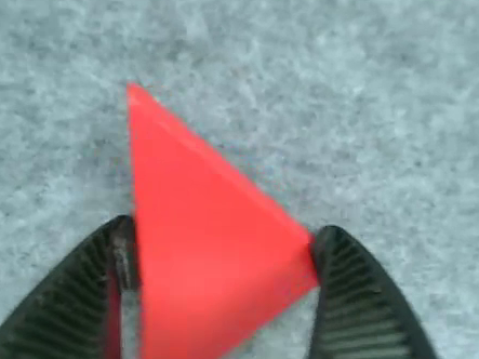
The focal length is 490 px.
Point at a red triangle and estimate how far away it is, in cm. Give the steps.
Pixel: (224, 258)
Edges: (137, 241), (309, 235)
Span in the image = √((309 − 137)² + (241 − 235)²) = 172 px
Physical span ≈ 4.0 cm
Distance = focal length × physical span ÷ span in the image = 490 × 4.0 ÷ 172 = 11.4 cm
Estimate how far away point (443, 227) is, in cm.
12.4
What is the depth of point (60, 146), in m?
0.115
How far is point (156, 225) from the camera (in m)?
0.110
